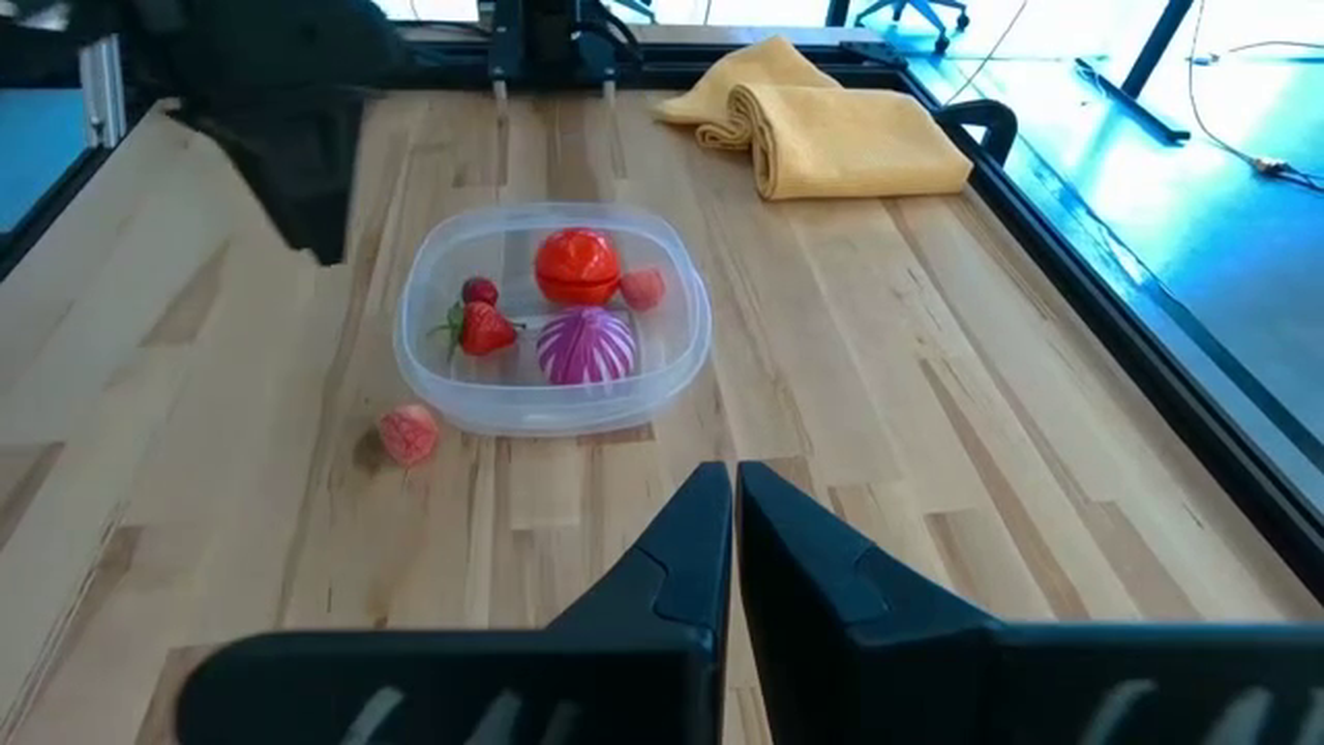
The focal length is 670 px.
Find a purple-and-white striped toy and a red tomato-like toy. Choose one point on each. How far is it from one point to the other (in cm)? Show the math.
Purple-and-white striped toy: pixel (586, 340), depth: about 38.6 cm
Red tomato-like toy: pixel (576, 265), depth: about 41.5 cm
Gap in the image plane: about 4.9 cm
Depth gap = 41.5 - 38.6 = 2.9 cm
Distance = sqrt(gap in the image plane^2 + depth gap^2) = sqrt(4.9^2 + 2.9^2) = 5.7 cm
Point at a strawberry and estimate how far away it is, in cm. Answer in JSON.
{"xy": [642, 282], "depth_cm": 45.1}
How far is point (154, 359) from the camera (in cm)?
39.2
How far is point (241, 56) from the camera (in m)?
0.235
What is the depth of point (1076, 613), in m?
0.323
